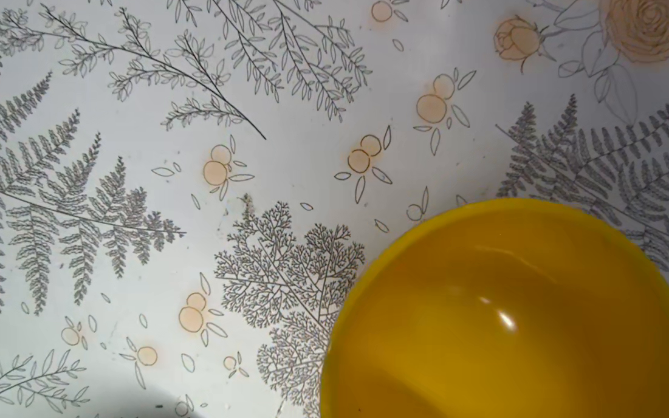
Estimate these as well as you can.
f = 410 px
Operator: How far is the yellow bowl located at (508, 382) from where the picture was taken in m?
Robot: 0.168 metres
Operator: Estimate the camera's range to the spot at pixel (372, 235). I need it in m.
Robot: 0.177 metres
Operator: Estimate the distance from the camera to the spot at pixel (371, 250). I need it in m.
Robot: 0.177 metres
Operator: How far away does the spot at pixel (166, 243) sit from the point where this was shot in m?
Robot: 0.171 metres
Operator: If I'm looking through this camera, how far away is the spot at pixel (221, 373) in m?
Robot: 0.173 metres
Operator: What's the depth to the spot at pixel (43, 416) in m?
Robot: 0.169 metres
